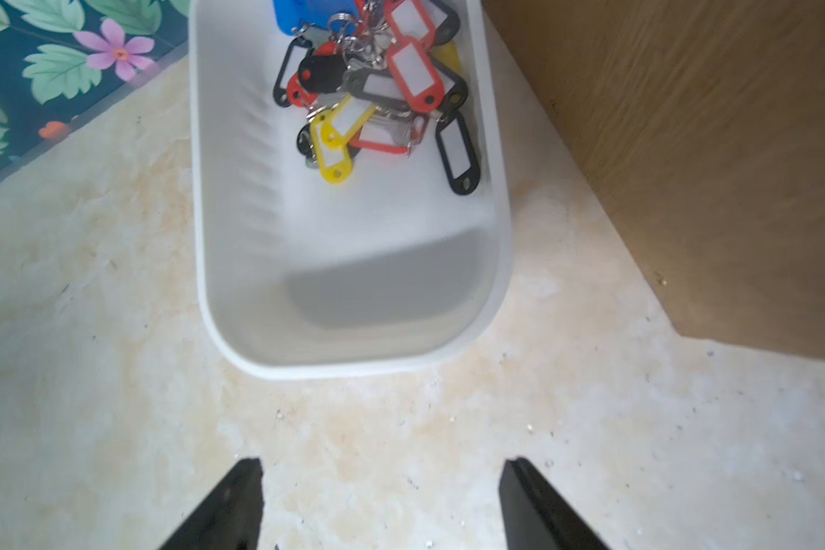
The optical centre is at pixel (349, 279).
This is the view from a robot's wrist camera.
quick one: x, y, z of the red-tagged key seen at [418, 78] from the camera in centimetres? axes x right, y down, z forward. (3.0, -10.4, 21.1)
Give me the signed offset of the black tag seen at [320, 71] from the camera along each of the axes x right, y down, z forward, in centimetres. (-3.1, -12.4, 24.2)
